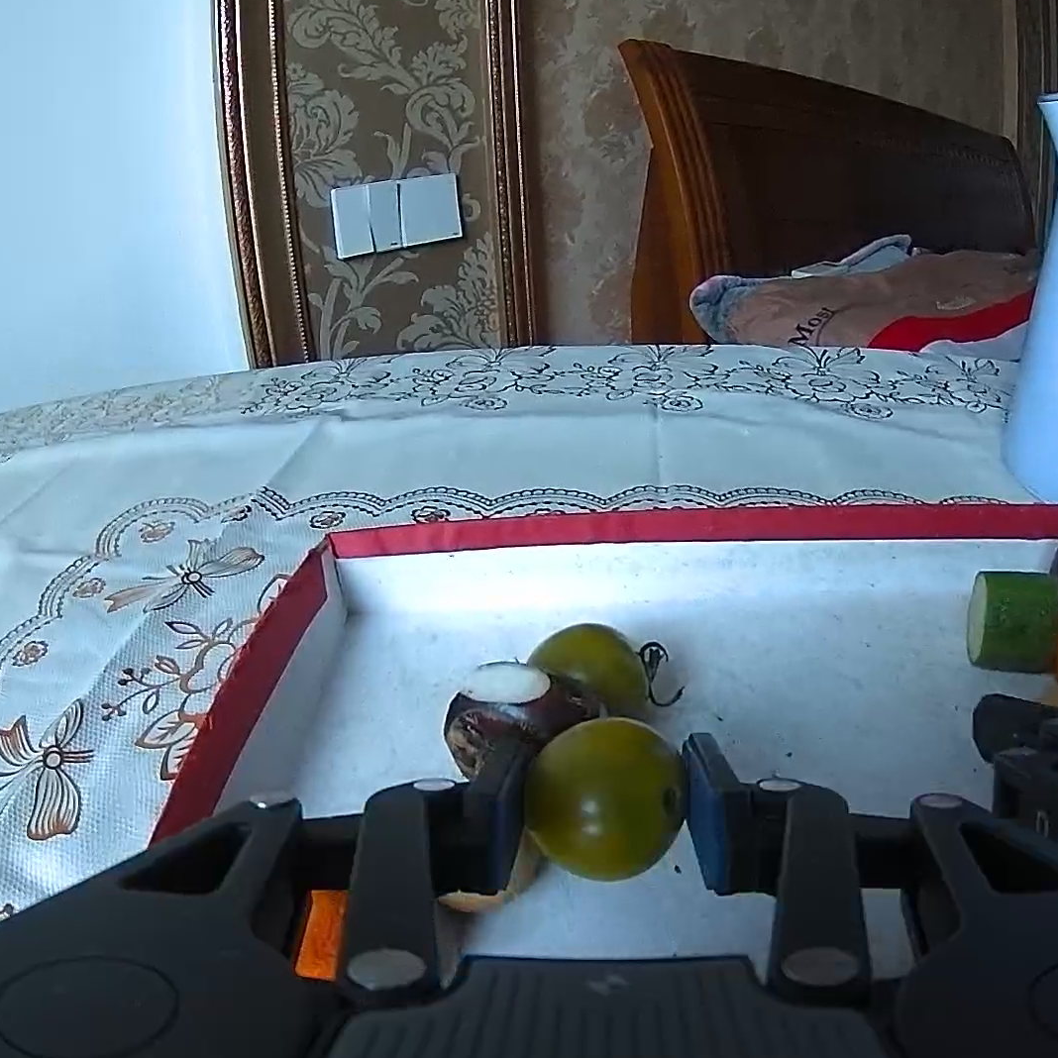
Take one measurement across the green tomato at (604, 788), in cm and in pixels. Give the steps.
Actual size ≈ 3.3 cm
Opposite edges: (604, 717), (604, 882)
Size in pixels = 882 - 717 = 165 px
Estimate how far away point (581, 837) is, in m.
0.132
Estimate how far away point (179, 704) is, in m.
0.228
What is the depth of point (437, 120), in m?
0.821
